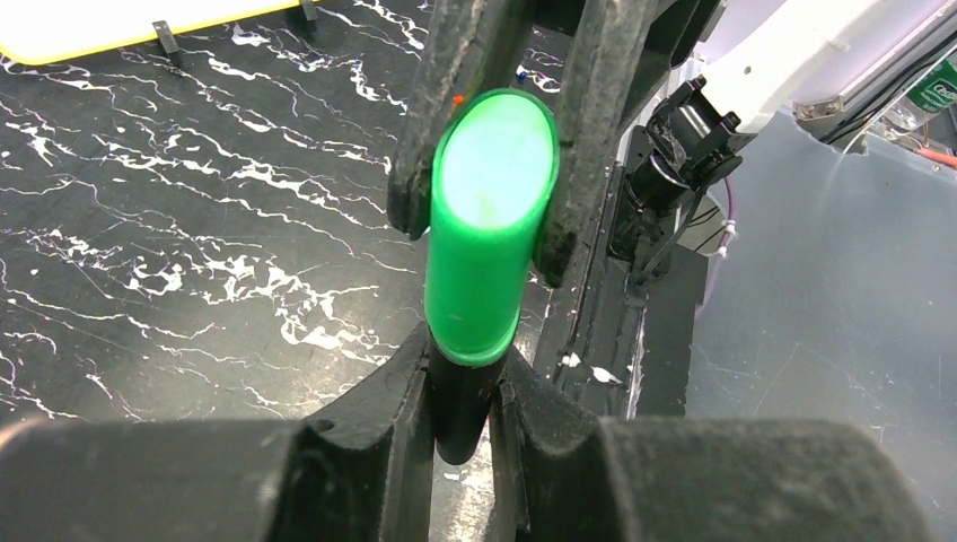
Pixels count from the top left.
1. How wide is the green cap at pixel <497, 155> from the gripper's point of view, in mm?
14 mm.
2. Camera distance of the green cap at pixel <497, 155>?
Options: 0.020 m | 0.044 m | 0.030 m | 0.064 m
0.064 m
